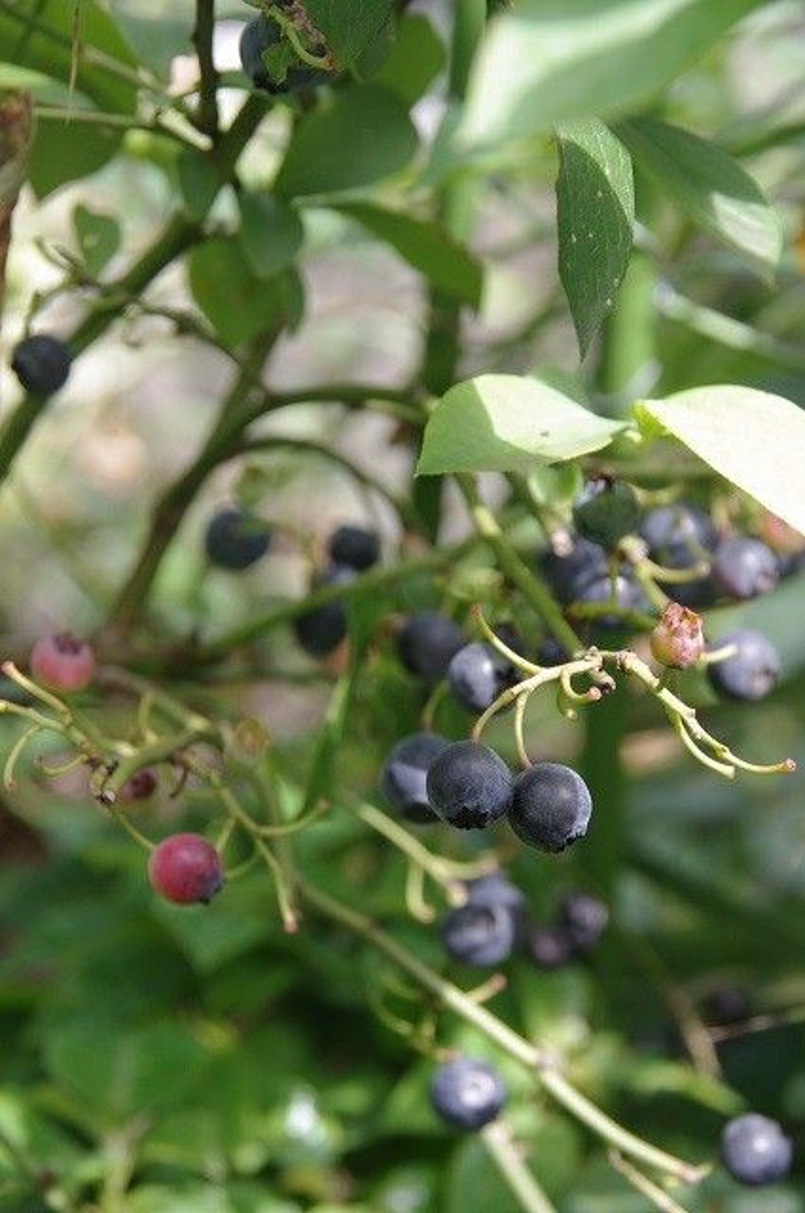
depth to the green stem at pixel column 518, row 567	0.401 m
gripper opening for the red berry at pixel column 186, row 869	0.011 m
point-to-point distance the blueberry at pixel column 411, row 776–the red berry at pixel column 186, row 869	0.041 m
